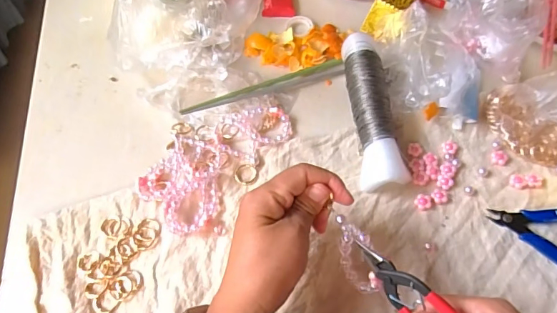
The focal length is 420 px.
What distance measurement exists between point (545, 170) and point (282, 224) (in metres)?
0.290

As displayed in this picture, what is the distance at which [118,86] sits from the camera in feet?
1.724

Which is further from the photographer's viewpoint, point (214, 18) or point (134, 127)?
point (134, 127)

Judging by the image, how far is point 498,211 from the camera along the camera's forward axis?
15.49 inches

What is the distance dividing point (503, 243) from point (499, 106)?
0.490ft

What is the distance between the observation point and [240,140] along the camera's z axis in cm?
46.4

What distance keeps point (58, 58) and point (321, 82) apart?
1.111 ft

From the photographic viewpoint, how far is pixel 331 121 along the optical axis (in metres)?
0.469

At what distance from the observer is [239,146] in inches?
18.18

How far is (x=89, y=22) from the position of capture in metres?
0.589

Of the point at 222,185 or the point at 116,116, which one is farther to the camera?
the point at 116,116

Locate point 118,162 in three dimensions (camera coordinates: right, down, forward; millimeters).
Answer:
(-175, 7, 463)

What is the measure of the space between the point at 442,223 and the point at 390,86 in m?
0.175

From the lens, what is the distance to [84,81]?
534 mm

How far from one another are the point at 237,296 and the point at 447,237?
0.212 metres

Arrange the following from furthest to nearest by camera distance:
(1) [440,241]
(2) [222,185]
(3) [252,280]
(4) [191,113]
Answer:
(4) [191,113] → (2) [222,185] → (1) [440,241] → (3) [252,280]

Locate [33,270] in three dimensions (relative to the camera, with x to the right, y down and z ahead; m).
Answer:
(-0.230, 0.107, 0.401)

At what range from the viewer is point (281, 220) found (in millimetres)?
314

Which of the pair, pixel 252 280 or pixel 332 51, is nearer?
pixel 252 280

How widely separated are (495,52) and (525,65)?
0.054 metres

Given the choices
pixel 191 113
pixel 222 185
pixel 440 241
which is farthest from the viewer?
pixel 191 113

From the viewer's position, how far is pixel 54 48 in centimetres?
55.5

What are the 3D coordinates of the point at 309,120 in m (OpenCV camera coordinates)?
(0.036, -0.041, 0.474)
